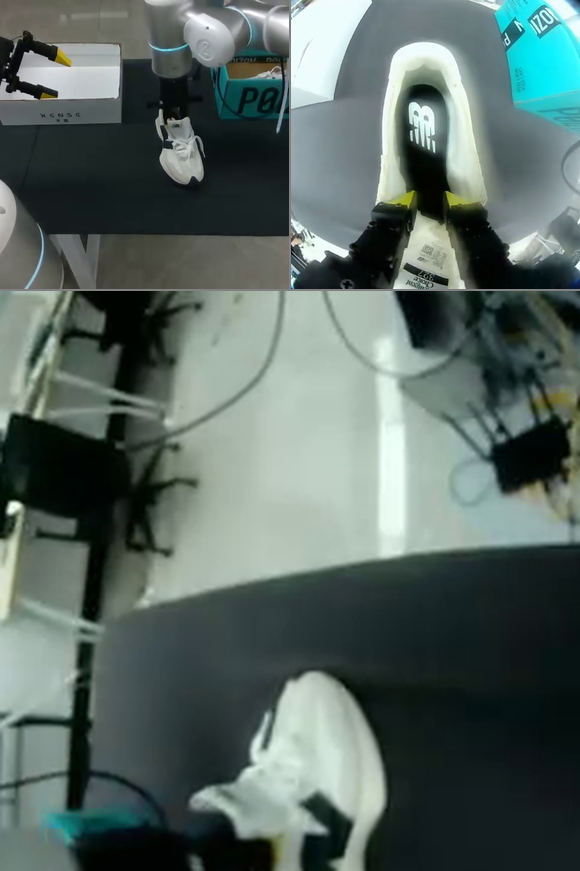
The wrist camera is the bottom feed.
From where the picture was taken, pixel (353, 777) is about 447 millimeters away.
From the shoe at (315, 839) to pixel (363, 622) it is 211 millimeters.
The shoe at (315, 839) sits 427 millimeters from the camera.
The z-distance from the camera to pixel (28, 466) is 2132 millimeters.
The camera sees pixel (154, 369) at a depth of 3352 millimeters.
